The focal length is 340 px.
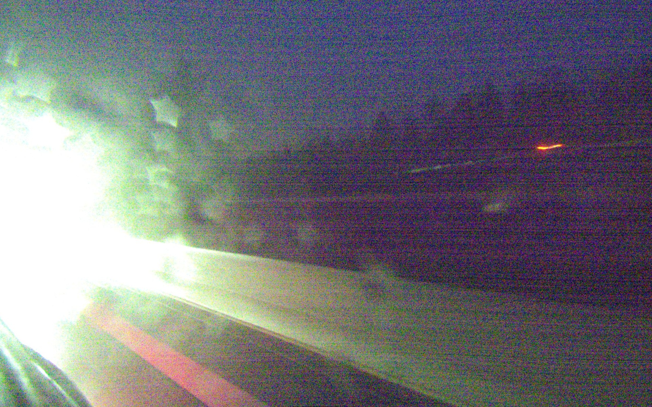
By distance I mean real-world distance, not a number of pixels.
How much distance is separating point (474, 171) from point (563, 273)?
44.1m

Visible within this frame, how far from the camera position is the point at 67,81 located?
3.51 feet

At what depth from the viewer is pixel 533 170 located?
1446 inches

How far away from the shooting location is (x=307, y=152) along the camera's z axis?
7407cm

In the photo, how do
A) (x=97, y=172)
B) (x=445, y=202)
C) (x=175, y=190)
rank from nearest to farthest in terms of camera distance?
(x=445, y=202) → (x=97, y=172) → (x=175, y=190)

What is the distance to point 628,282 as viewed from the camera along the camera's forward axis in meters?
2.25

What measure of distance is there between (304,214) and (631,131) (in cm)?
3654

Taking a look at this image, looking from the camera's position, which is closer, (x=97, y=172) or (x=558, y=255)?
(x=558, y=255)

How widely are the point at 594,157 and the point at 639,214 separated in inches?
1434

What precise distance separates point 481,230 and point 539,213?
0.59m

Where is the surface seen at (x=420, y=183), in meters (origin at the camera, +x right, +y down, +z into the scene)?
(1.37, -0.25, 4.66)

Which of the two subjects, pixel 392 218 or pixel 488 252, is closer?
pixel 488 252

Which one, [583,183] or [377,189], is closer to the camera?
[583,183]

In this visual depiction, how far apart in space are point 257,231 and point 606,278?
4398 millimetres

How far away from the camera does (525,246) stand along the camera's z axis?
2950 millimetres

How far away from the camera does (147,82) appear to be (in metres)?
1.35

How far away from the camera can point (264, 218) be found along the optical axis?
6.04 meters

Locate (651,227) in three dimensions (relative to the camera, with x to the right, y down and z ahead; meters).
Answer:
(2.66, 0.20, 2.73)

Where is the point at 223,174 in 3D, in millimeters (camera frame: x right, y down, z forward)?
(-19225, -5264, 66949)

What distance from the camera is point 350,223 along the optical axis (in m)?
4.70

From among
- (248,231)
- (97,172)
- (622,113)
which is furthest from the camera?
(622,113)

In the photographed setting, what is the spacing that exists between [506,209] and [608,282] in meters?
1.45

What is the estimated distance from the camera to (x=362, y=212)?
4.84 m
